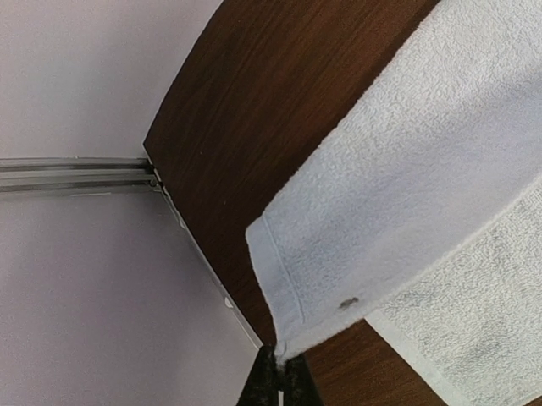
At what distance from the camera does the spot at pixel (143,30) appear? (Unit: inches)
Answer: 8.0 in.
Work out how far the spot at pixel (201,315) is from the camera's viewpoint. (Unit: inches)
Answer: 10.9 in.
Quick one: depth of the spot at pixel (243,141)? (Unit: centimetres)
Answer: 21.2 cm.
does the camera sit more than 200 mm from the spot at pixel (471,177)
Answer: No.
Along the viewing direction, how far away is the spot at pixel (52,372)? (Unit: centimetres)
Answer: 14.6 cm.
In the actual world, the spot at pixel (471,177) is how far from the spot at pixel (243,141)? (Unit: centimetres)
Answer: 15.8 cm.
